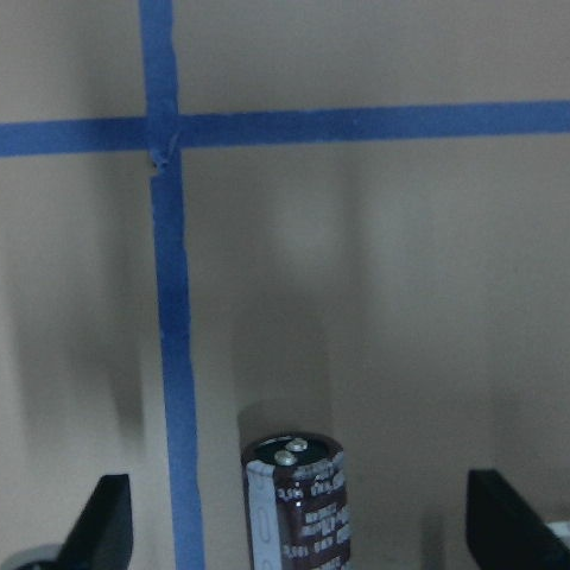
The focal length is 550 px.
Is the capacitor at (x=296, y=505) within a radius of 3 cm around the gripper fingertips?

Yes.

